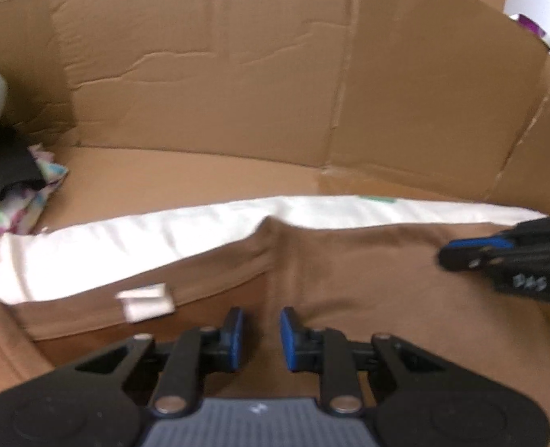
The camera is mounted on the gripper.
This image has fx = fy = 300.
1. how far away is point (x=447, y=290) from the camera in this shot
It's about 0.174 metres away.
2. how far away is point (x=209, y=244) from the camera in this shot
It's about 0.177 metres away.
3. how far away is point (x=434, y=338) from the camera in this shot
It's about 0.149 metres away.
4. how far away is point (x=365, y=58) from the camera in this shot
It's about 0.219 metres away.
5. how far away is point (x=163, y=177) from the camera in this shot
It's about 0.264 metres away.
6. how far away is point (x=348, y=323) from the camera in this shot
It's about 0.152 metres away.
